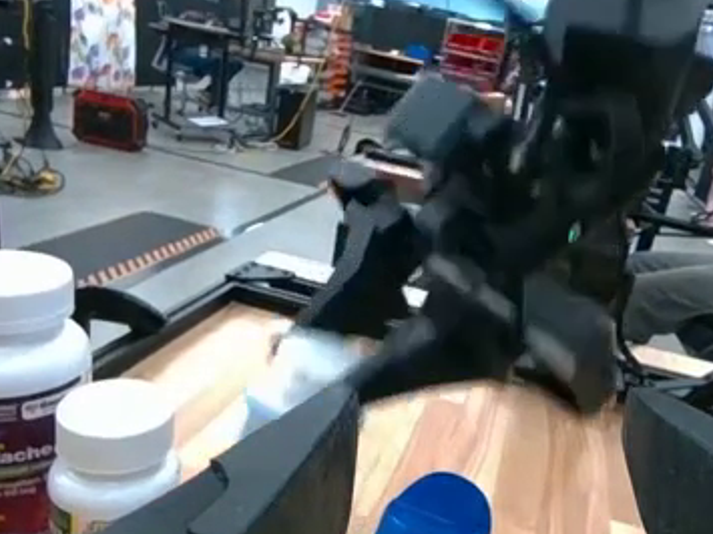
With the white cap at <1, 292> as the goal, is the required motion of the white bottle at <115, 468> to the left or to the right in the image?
left
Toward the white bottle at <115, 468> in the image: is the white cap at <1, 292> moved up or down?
down
